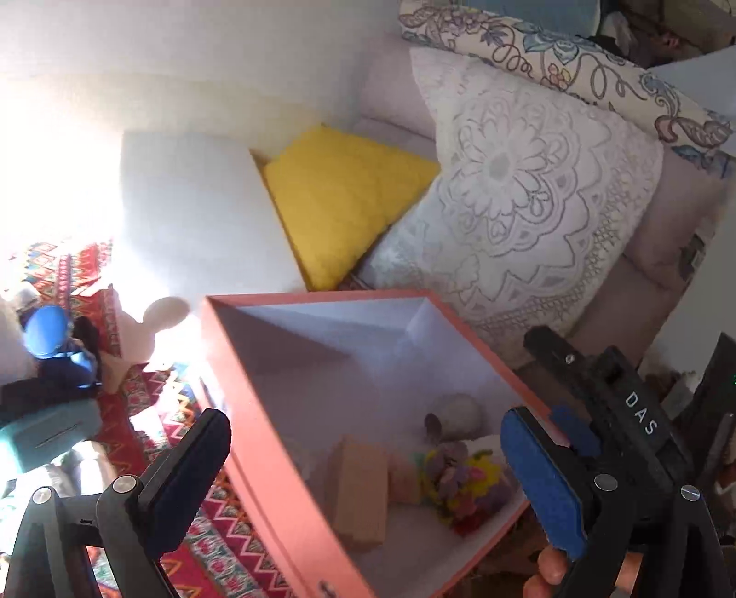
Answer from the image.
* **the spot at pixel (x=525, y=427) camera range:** 8.4 cm
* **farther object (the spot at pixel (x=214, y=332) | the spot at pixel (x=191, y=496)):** the spot at pixel (x=214, y=332)
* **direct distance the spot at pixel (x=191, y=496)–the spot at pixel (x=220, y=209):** 55.4 cm
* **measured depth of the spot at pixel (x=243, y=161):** 64.7 cm
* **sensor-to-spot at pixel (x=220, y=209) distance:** 53.3 cm
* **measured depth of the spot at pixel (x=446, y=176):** 62.3 cm
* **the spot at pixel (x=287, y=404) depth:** 38.7 cm
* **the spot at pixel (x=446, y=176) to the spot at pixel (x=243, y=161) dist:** 42.1 cm
